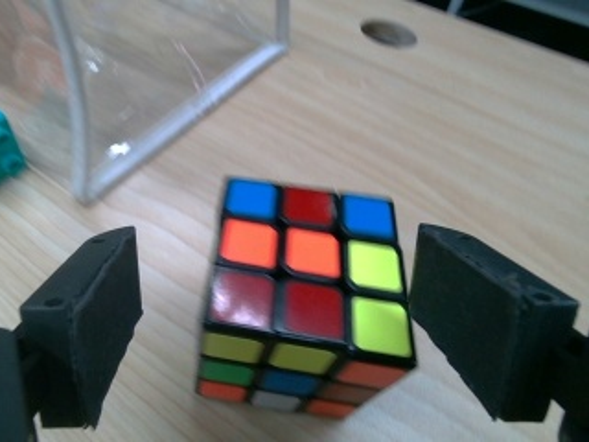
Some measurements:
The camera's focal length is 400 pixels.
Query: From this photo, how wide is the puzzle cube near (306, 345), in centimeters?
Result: 5
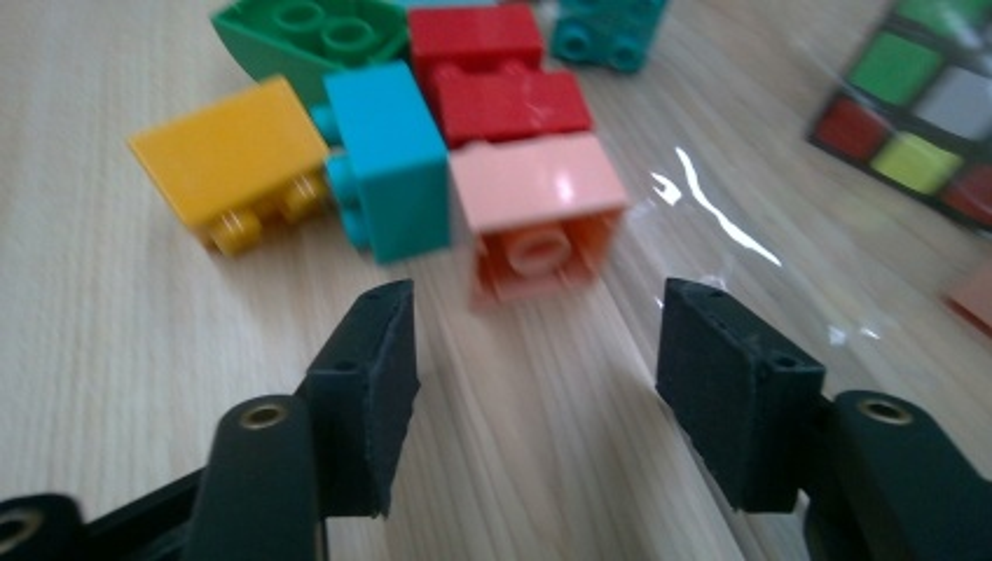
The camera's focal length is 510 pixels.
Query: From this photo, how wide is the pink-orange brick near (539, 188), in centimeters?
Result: 3
